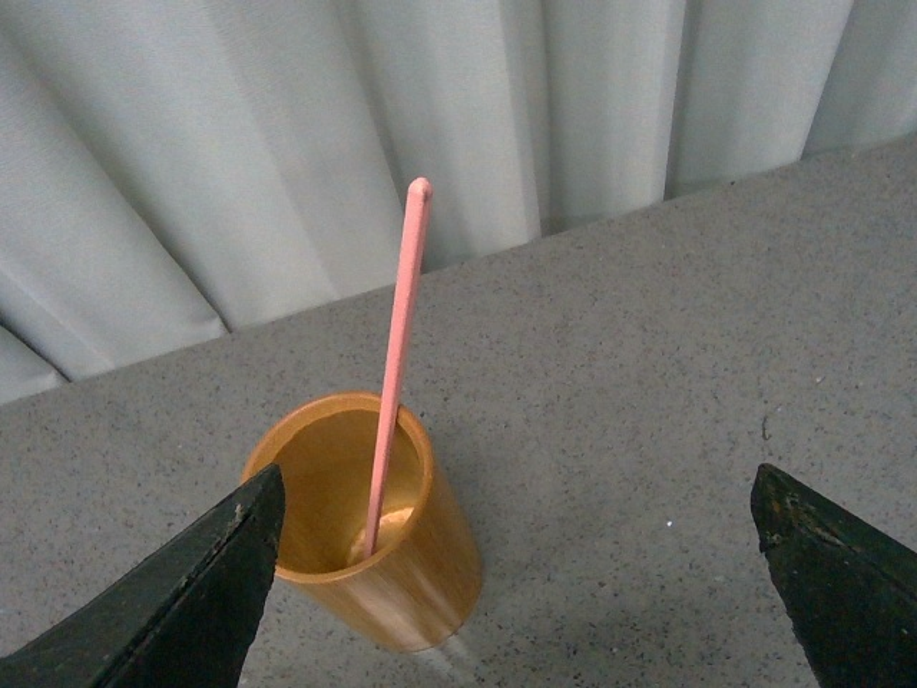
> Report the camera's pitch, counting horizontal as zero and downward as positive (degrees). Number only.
50
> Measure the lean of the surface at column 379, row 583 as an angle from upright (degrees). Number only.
1
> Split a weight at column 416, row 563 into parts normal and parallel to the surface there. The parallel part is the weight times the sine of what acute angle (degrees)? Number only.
89
